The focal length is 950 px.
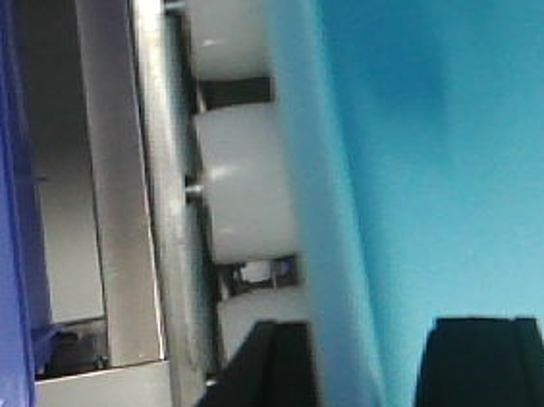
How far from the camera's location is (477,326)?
0.342 feet

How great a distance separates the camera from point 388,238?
0.194 metres

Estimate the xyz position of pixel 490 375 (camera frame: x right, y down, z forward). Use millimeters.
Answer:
(22, 17, 94)

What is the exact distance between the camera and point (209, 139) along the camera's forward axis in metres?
0.192

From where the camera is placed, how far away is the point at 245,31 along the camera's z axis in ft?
0.631

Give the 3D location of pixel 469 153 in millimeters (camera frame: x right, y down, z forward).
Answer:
(41, -10, 194)

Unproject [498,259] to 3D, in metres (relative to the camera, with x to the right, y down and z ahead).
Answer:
(0.046, 0.012, 0.191)

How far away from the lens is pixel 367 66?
0.196 meters

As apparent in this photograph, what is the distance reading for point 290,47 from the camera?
0.613ft

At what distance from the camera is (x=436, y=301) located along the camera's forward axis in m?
0.191

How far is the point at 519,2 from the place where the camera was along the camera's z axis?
0.629 feet

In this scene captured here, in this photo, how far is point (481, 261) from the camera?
7.54 inches

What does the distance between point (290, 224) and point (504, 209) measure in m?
0.044

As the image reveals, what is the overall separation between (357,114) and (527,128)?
3.5 centimetres
